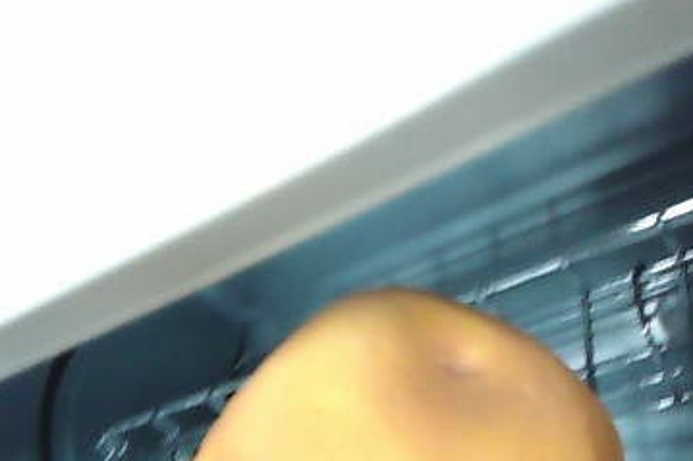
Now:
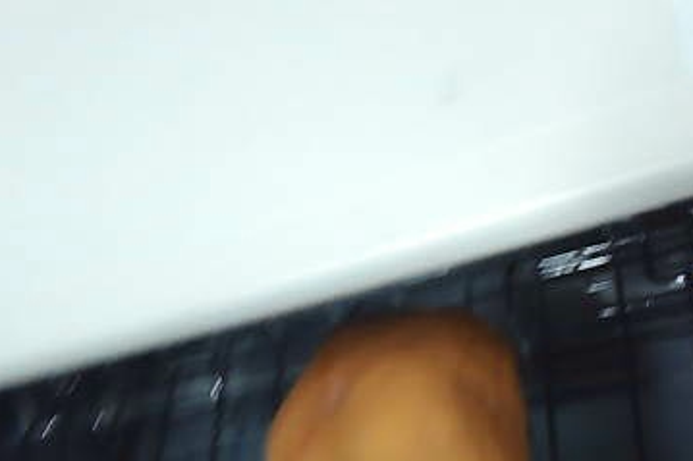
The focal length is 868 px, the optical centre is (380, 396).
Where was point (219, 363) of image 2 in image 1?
hidden
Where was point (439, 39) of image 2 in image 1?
out of view
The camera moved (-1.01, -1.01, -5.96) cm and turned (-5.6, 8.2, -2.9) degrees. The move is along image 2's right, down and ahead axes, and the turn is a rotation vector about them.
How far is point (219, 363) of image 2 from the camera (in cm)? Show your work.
Same point in image 1: hidden, so can't triangulate
Depth ≈ 38.6 cm
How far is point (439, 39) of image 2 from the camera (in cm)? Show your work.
Same point in image 1: out of view, so can't triangulate
Depth ≈ 13.8 cm
